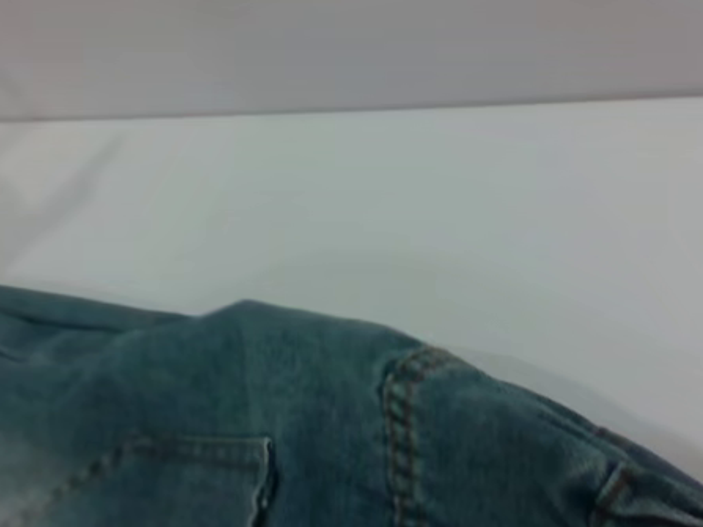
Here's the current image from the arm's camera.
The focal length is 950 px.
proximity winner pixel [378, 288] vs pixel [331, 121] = pixel [378, 288]
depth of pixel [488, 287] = 0.33 m
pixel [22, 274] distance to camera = 0.44 m
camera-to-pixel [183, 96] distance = 0.45 m
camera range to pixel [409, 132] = 0.39 m
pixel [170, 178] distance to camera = 0.44 m
